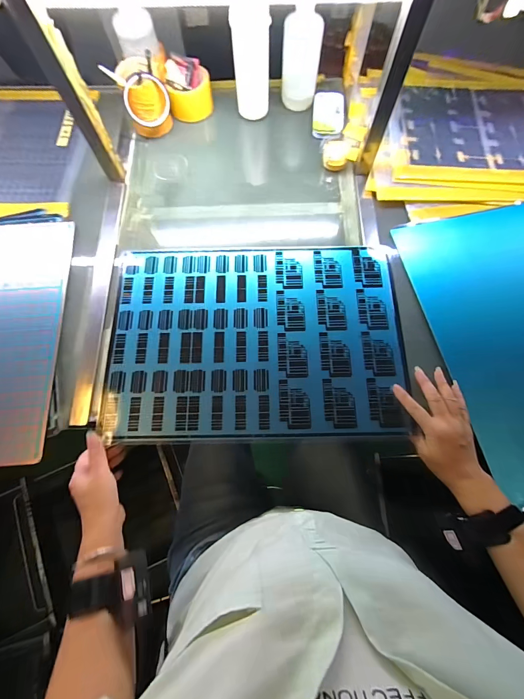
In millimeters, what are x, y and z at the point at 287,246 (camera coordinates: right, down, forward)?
(49, -198, 590)

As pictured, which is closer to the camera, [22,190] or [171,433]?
[171,433]

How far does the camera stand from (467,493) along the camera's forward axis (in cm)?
42.9

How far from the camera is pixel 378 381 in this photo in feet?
1.67

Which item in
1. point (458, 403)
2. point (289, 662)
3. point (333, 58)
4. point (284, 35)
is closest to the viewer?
point (289, 662)

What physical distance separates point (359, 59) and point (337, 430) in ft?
2.54

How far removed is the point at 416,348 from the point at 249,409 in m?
0.30

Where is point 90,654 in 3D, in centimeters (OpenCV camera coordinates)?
(-18.2, 32.4, 32.6)

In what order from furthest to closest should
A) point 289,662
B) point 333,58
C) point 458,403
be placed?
point 333,58
point 458,403
point 289,662

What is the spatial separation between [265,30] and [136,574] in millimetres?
866

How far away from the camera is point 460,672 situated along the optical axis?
20.4 cm

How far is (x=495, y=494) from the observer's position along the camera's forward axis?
1.374ft

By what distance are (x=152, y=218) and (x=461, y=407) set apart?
0.66 meters

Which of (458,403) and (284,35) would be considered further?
(284,35)

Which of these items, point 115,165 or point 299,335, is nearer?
point 299,335

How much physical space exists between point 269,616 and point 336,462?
0.35 meters

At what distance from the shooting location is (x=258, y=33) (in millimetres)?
555

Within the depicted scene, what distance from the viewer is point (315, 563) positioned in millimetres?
271

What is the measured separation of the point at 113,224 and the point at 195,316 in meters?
0.27

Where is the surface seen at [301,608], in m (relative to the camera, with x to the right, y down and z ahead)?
(0.030, 0.195, 0.231)

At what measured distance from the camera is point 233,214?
0.62 meters

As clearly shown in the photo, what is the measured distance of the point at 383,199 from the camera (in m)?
0.60

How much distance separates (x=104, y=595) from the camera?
1.179 feet
